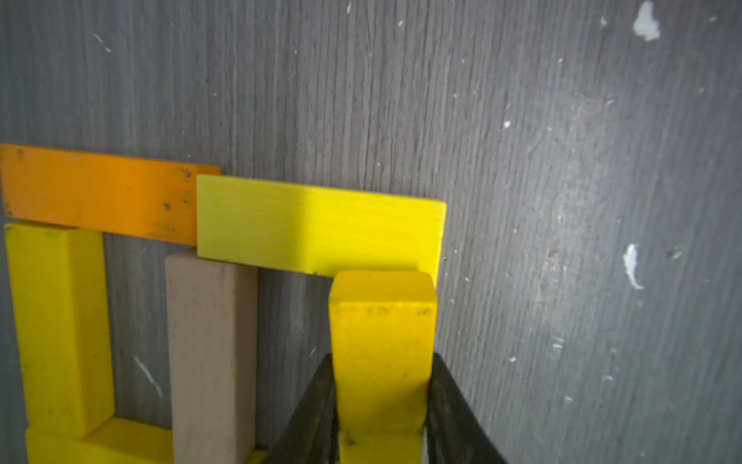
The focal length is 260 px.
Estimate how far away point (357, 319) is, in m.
0.072
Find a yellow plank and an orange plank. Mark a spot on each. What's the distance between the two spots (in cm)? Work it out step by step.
Yellow plank: pixel (321, 229), depth ~ 8.9 cm
Orange plank: pixel (96, 193), depth ~ 10.0 cm
Offset in the image plane ~ 9.1 cm
Depth offset = 10.0 - 8.9 = 1.1 cm
Straight-line distance = sqrt(offset in the image plane**2 + depth offset**2) = sqrt(9.1**2 + 1.1**2) = 9.2 cm
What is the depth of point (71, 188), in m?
0.101
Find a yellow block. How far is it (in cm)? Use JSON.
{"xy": [382, 350], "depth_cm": 7.5}
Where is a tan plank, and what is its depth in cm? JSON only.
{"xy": [210, 353], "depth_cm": 10.1}
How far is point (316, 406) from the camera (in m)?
0.068
